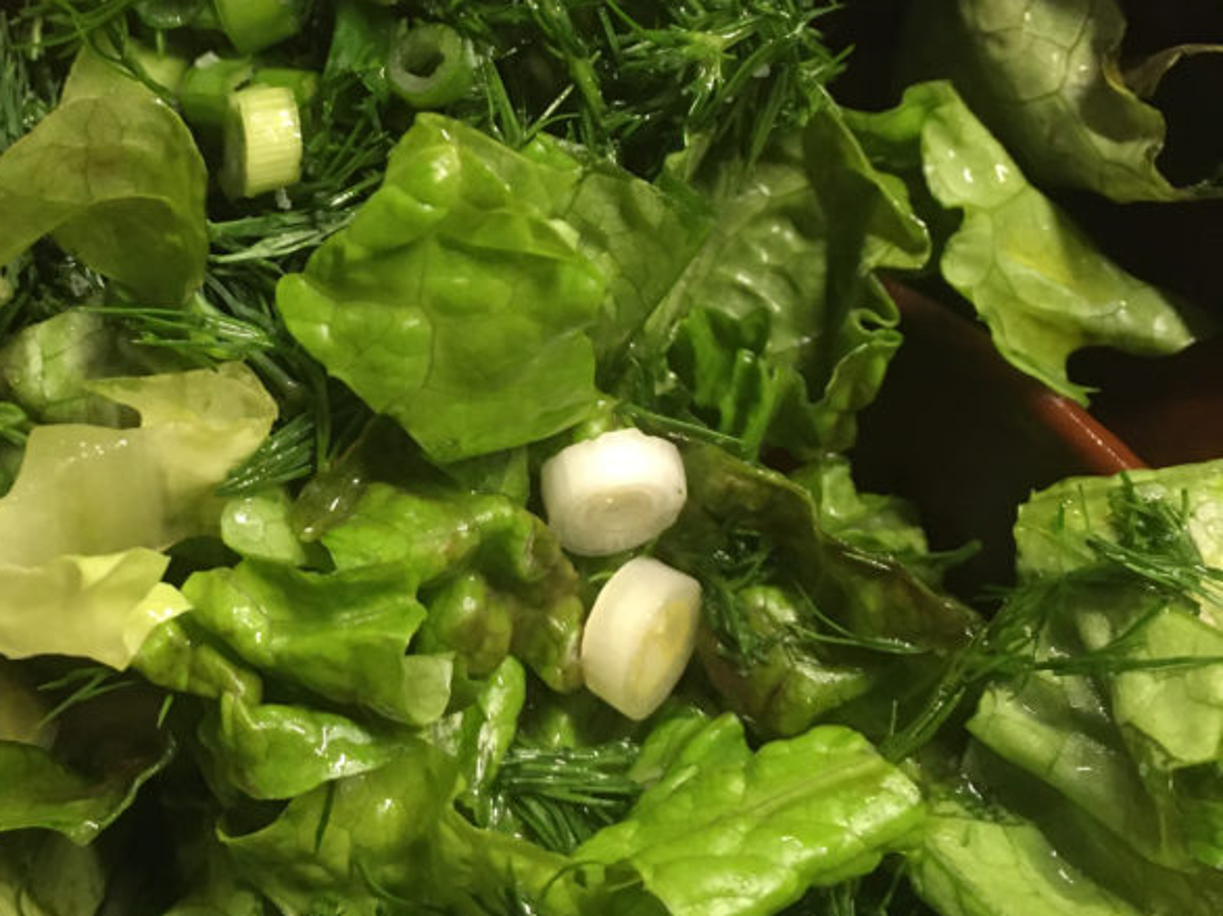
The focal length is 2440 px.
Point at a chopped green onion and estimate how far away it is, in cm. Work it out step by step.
Pixel: (639, 637)
Edges: (618, 710), (662, 564)
Size in the image = sqrt((662 - 618)^2 + (710 - 564)^2) = 152 px
True size: about 1.4 cm
Distance = focal length * true size / size in the image = 2440 * 1.4 / 152 = 22.5 cm
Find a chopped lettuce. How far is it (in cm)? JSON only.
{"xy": [101, 516], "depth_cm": 20.9}
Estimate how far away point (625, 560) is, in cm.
22.6
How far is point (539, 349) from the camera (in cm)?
21.4
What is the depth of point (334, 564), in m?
0.208
